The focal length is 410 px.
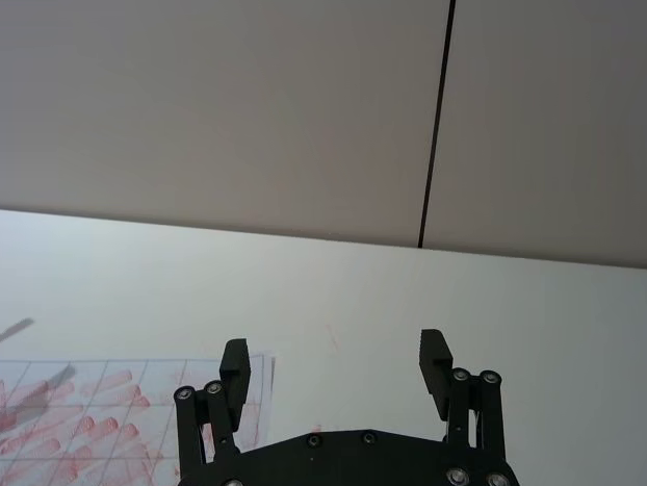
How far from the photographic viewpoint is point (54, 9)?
0.390 meters

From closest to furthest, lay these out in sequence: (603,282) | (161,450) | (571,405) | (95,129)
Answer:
(161,450) < (571,405) < (603,282) < (95,129)

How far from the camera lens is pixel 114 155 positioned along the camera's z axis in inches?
18.08

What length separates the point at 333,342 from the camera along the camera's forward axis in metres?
0.344

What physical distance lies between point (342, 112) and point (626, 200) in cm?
28.8

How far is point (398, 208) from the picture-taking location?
0.437 meters

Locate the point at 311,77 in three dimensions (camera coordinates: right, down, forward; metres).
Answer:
(-0.011, -0.156, 0.385)

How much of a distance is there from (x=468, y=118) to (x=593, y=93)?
10.4 centimetres

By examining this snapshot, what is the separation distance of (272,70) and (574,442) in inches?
15.46

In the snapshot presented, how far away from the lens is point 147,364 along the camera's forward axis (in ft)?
1.075

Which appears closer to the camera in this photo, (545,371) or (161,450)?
(161,450)

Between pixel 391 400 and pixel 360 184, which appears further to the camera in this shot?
pixel 360 184

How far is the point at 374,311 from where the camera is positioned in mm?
368

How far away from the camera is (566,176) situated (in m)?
0.389

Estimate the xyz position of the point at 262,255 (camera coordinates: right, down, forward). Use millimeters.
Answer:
(-63, 13, 424)

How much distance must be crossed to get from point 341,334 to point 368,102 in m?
0.217

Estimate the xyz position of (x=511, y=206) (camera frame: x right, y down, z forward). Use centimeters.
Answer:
(19.2, -3.7, 41.5)

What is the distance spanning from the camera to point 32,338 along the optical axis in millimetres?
344

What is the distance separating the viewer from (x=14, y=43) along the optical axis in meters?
0.411

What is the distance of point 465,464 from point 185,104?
41.5 cm

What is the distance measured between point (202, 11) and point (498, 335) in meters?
0.392

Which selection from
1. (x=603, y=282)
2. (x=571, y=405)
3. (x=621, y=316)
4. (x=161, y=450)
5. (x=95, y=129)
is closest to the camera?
(x=161, y=450)
